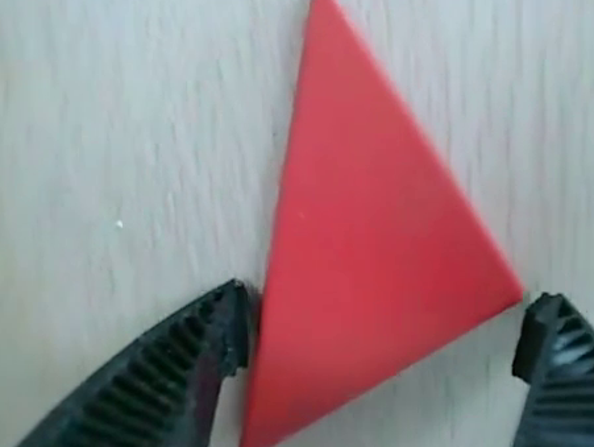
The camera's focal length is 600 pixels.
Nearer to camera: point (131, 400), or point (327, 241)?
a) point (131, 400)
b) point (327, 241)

a

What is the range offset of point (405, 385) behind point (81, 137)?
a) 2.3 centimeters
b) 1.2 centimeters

a

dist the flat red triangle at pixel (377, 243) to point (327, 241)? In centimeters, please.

1.0 centimeters.

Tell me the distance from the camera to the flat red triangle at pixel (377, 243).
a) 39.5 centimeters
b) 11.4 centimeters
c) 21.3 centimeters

b

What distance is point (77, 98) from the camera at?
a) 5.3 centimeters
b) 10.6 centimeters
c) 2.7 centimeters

b

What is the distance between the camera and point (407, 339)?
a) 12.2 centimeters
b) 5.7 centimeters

a

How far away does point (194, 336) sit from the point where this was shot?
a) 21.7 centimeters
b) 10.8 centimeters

b

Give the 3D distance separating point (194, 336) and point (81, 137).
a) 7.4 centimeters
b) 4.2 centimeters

b

